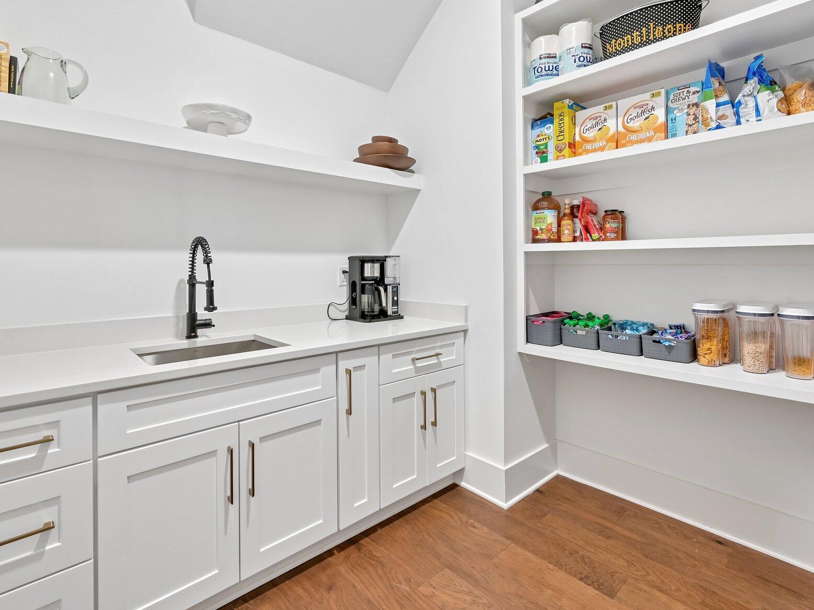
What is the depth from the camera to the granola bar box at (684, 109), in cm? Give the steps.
Edge pixels: (683, 84), (683, 136)
True size parallel to the image plane ≈ 22.7 cm
Size in the image = 136 - 84 = 52 px
Focal length ≈ 420 px
Distance from the camera = focal length * true size / size in the image = 420 * 22.7 / 52 = 183.3 cm
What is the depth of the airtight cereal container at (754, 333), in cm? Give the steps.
Edge pixels: (756, 302), (756, 373)
True size parallel to the image plane ≈ 28.5 cm
Size in the image = 373 - 302 = 71 px
Distance from the camera = focal length * true size / size in the image = 420 * 28.5 / 71 = 168.6 cm
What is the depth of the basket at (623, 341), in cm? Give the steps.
Edge pixels: (599, 340), (641, 345)
True size parallel to the image plane ≈ 21.2 cm
Size in the image = sqrt((641 - 599)^2 + (345 - 340)^2) = 42 px
Distance from the camera = focal length * true size / size in the image = 420 * 21.2 / 42 = 212.0 cm
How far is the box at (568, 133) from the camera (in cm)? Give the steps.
Edge pixels: (566, 99), (566, 158)
True size parallel to the image plane ≈ 31.1 cm
Size in the image = 158 - 99 = 59 px
Distance from the camera = focal length * true size / size in the image = 420 * 31.1 / 59 = 221.4 cm
